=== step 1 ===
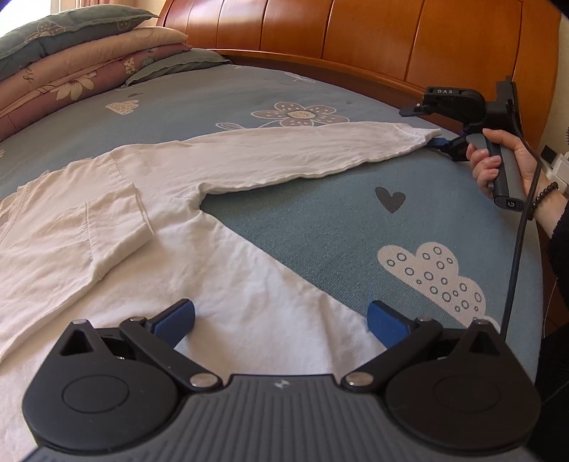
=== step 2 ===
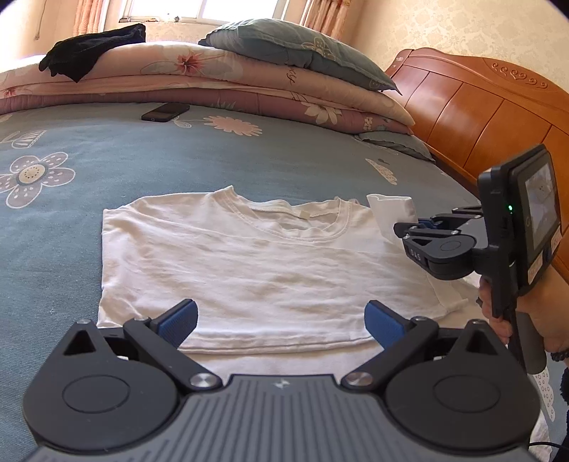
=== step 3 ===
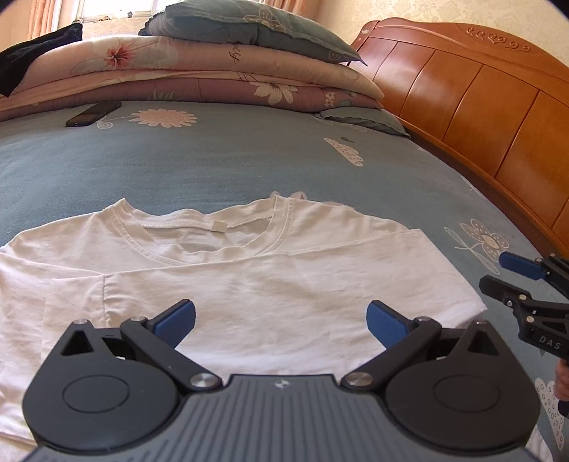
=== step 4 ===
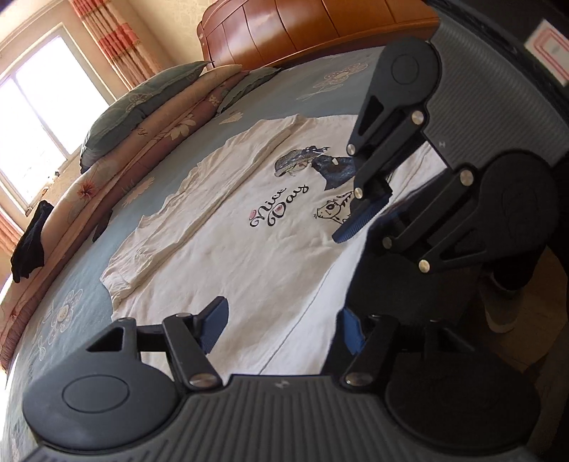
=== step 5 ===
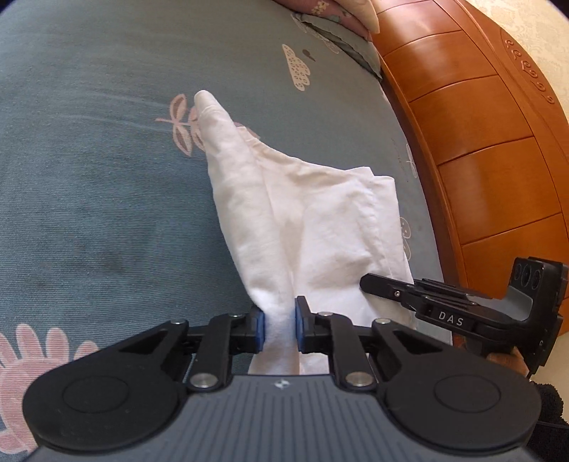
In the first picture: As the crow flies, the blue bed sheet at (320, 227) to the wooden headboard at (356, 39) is 65.5 cm.
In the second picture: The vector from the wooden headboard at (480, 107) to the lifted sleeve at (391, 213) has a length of 104.5 cm.
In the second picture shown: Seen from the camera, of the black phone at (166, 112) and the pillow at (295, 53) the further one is the pillow.
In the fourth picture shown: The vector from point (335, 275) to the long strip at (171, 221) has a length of 34.8 cm.
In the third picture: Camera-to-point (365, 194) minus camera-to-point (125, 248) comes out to 19.2 cm.
